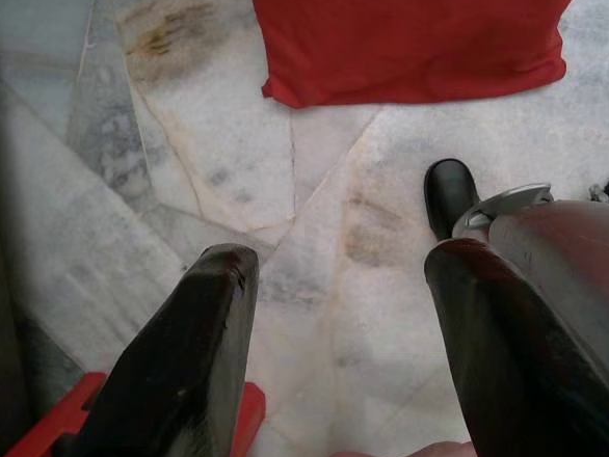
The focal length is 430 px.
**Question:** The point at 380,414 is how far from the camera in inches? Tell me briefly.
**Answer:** It's roughly 26.2 inches from the lens.

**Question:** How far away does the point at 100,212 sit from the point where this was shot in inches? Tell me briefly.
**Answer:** It's about 27.3 inches away.

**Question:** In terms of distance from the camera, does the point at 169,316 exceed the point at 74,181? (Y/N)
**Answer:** N

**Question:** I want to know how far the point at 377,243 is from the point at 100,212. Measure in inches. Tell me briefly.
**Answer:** About 17.7 inches apart.

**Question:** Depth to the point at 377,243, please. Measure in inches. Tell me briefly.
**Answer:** 24.7 inches or so.

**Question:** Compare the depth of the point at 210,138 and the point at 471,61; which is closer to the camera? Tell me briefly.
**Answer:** Pretty sure it's the point at 471,61.

